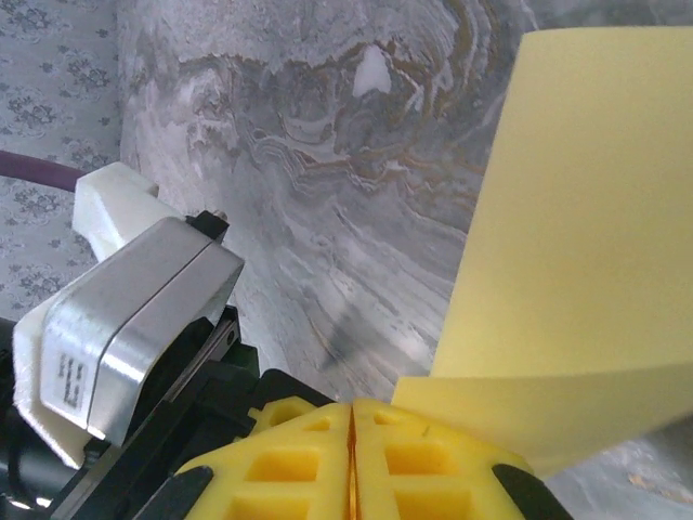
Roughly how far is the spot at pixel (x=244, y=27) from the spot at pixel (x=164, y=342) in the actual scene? 22cm
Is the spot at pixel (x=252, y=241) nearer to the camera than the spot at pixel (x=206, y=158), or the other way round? the spot at pixel (x=252, y=241)
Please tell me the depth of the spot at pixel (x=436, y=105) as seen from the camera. 13cm
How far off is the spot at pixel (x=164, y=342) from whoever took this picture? 8cm
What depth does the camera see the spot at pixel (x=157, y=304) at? 9cm
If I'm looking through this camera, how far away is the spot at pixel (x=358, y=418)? 8cm
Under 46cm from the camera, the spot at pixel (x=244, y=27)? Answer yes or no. yes
